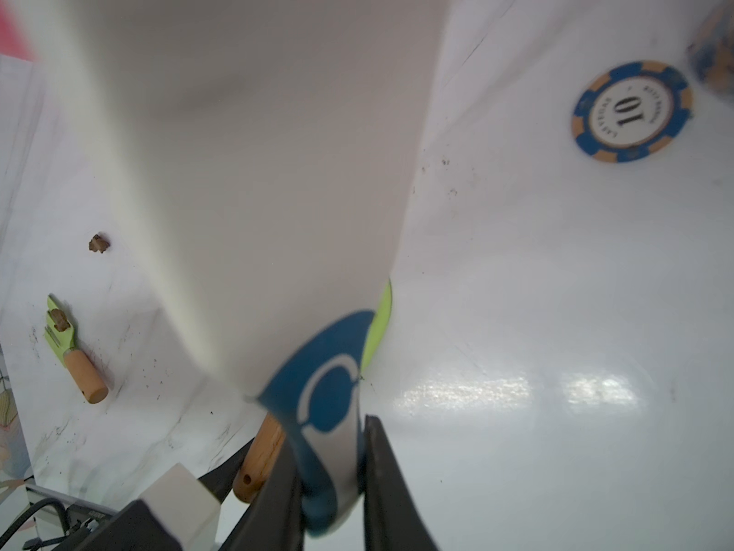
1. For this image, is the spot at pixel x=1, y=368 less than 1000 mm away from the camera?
yes
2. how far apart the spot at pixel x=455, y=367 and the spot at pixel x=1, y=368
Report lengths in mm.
881 mm
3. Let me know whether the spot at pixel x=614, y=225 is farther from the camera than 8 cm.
yes
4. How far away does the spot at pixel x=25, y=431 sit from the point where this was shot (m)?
0.515 m
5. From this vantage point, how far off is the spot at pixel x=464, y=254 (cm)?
18.9 cm
